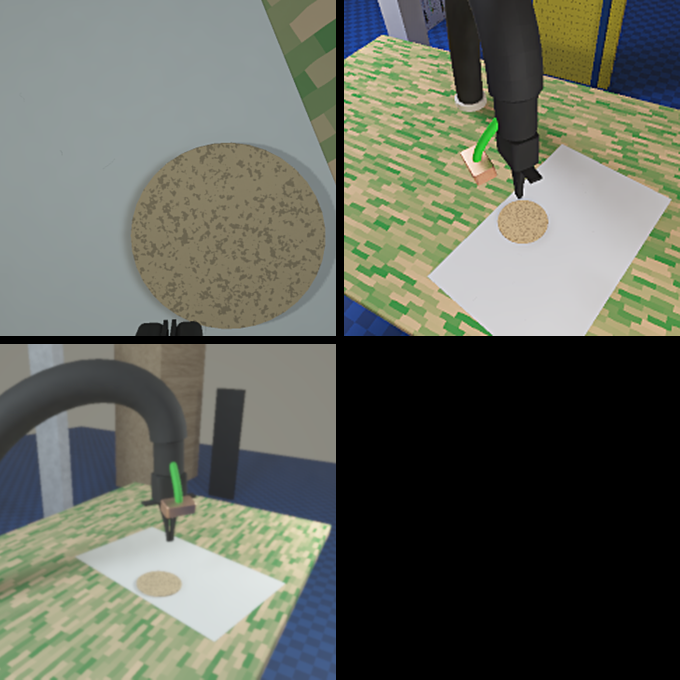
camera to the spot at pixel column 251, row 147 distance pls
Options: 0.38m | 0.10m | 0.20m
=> 0.20m
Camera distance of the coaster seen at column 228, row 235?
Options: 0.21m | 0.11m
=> 0.21m
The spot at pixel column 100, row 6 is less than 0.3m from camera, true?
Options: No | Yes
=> Yes
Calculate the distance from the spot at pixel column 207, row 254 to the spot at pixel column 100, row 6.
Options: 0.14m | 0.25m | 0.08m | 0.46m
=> 0.14m
